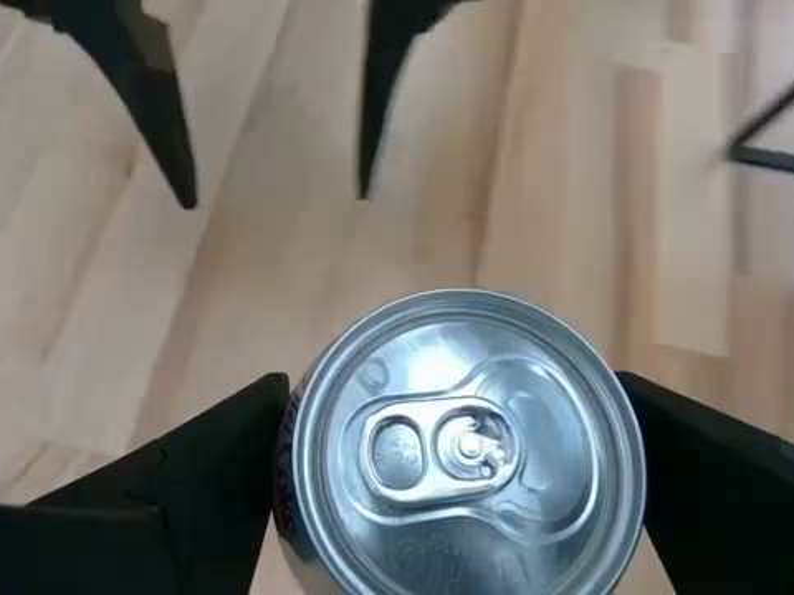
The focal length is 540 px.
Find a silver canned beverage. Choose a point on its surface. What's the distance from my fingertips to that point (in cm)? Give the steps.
Where the fingertips would meet: at (457, 391), depth: about 10.9 cm
Silver canned beverage: at (462, 453), depth: about 8.3 cm
Forward = object depth - fingertip depth = 8.3 - 10.9 = -2.6 cm
Right of the fingertips: about -0.2 cm
Down from the fingertips: about 0.5 cm
Distance = sqrt(forward^2 + right^2 + down^2) = sqrt((-2.6)^2 + (-0.2)^2 + 0.5^2) = 2.7 cm
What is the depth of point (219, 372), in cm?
24.2
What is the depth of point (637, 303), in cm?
27.6
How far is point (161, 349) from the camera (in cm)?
24.3
